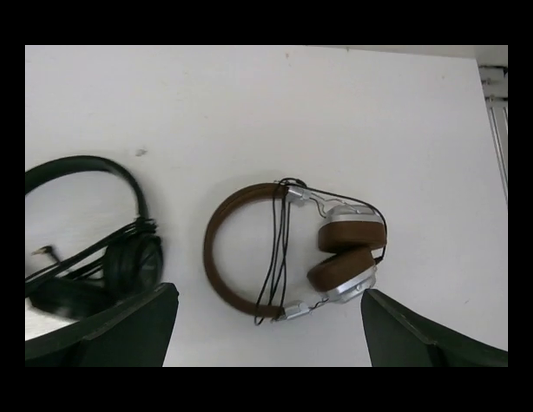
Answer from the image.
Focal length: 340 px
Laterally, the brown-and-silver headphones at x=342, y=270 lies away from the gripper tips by 6.8 cm to the right.
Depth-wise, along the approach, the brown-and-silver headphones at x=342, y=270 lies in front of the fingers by 13.1 cm.
